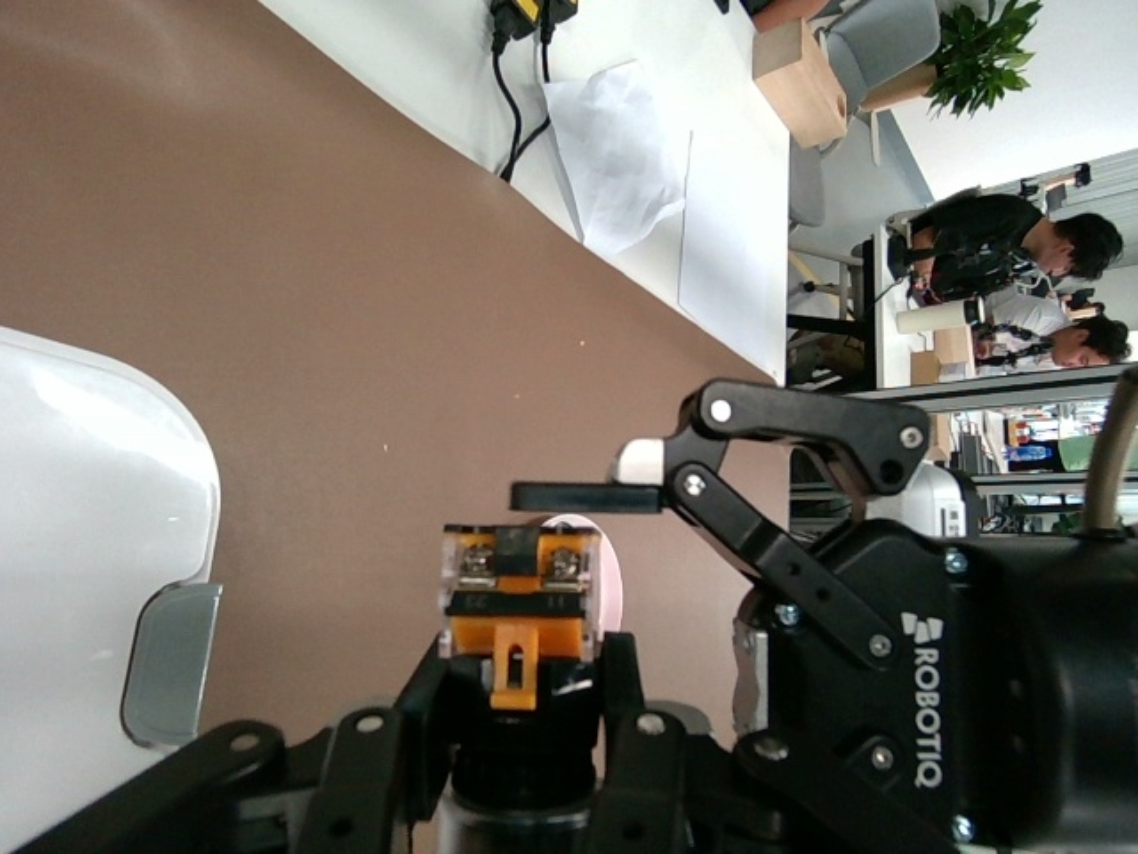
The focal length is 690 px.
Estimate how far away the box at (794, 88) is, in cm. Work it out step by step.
True size ≈ 13.1 cm
Edge pixels: (768, 103), (831, 68)
Size in the image = √((831 − 768)² + (103 − 68)²) = 72 px
Depth = focal length × true size ÷ size in the image = 690 × 13.1 ÷ 72 = 125.5 cm
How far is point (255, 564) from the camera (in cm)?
46.0
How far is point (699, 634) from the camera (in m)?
0.917
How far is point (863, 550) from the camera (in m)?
0.153
